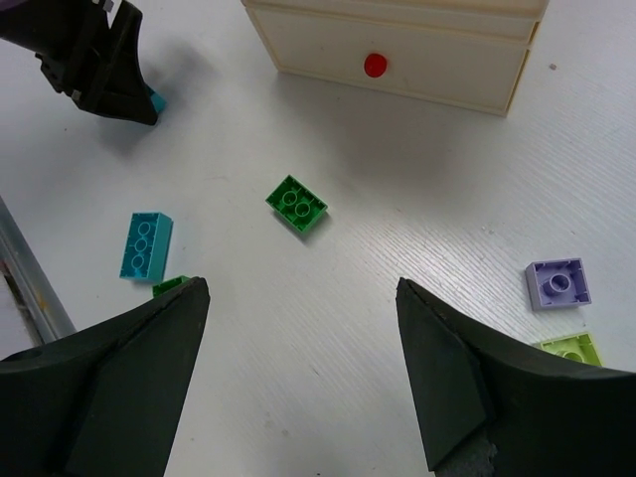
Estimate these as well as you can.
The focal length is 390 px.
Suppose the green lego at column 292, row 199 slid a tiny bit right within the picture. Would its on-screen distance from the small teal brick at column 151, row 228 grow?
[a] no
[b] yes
[b]
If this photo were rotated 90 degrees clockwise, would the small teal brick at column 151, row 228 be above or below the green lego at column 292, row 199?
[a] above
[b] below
[a]
